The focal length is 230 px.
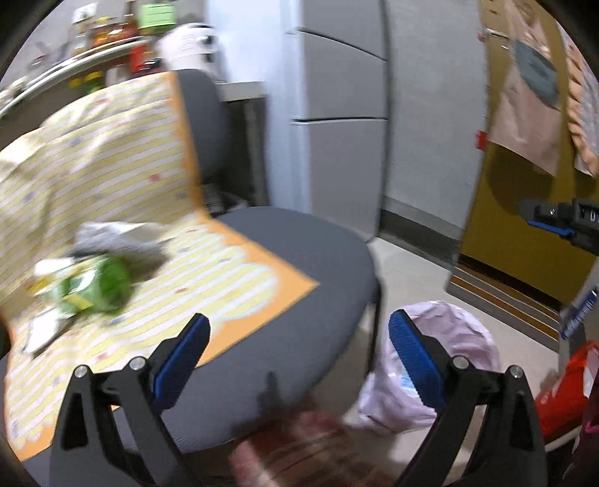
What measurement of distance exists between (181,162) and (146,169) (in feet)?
0.237

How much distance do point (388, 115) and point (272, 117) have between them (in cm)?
60.1

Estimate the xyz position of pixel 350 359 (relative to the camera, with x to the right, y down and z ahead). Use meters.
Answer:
(0.161, 0.330, 0.649)

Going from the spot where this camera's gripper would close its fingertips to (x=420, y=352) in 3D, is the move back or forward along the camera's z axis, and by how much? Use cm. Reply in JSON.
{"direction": "back", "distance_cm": 5.4}

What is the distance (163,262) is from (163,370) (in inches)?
12.79

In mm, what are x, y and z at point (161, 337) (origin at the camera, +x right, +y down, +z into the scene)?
(-148, 91, 206)

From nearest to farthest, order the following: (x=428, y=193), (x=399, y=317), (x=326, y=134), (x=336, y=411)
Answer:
(x=399, y=317) → (x=336, y=411) → (x=326, y=134) → (x=428, y=193)

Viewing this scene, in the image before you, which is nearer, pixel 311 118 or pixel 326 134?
pixel 311 118

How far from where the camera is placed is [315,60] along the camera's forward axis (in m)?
0.449

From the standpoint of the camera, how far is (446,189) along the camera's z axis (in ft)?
2.781

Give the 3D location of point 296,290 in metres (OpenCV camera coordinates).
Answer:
(-0.003, 0.042, 0.258)

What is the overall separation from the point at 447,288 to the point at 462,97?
2.651ft

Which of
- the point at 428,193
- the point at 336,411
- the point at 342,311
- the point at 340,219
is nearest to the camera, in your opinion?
the point at 342,311

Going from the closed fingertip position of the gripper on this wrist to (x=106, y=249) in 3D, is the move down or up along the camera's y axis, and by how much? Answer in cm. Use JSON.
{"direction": "up", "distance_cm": 4.0}

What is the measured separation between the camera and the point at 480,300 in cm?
75.3

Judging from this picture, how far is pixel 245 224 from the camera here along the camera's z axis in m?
0.402

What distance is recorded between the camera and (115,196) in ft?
1.023

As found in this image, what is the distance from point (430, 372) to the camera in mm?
66

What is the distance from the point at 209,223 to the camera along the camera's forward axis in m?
0.437

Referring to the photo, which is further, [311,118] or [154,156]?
[311,118]

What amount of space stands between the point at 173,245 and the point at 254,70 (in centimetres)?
57.8

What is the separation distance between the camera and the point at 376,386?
1.244 feet

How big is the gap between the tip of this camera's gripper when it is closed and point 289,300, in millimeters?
117

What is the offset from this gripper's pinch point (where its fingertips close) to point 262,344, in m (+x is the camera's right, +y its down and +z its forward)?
(-0.034, 0.050, 0.073)

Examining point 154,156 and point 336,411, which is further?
point 336,411

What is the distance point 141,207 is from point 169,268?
0.155 metres

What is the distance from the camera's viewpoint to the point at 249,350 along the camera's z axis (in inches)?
7.80
